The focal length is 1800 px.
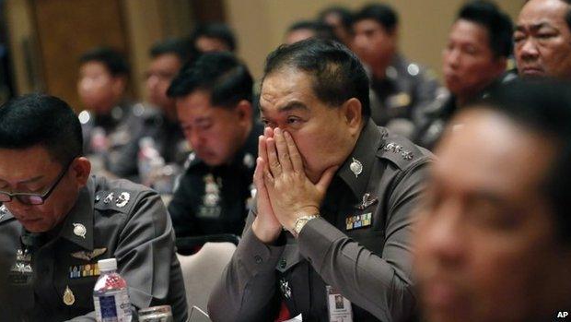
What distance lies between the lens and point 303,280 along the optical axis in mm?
4881

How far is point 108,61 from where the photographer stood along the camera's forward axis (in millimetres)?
14630

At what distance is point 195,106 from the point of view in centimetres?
754

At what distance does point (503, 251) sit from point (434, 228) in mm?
133

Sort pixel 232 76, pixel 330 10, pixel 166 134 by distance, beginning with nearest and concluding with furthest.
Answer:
pixel 232 76 → pixel 166 134 → pixel 330 10

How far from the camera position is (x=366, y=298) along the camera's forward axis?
435cm

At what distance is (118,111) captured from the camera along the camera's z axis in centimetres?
1448

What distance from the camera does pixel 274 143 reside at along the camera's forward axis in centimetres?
492

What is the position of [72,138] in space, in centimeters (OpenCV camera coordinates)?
(-65, -7, 545)

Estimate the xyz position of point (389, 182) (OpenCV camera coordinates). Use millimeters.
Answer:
(274, 56, 4757)

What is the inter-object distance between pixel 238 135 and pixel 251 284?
9.08 ft

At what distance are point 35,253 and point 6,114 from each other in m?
0.43

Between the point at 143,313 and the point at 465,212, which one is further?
the point at 143,313

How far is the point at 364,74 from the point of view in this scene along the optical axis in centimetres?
518

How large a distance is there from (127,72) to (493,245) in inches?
513

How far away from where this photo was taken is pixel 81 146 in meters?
5.58

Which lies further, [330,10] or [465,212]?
[330,10]

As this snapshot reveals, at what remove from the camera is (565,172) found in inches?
81.4

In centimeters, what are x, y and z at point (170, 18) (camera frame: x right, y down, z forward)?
(-118, -145, 1841)

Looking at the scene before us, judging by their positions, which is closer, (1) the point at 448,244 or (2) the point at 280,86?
(1) the point at 448,244

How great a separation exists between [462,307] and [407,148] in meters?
2.86

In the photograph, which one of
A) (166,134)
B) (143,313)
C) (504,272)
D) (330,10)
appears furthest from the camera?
(330,10)

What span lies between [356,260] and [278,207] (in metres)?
0.44
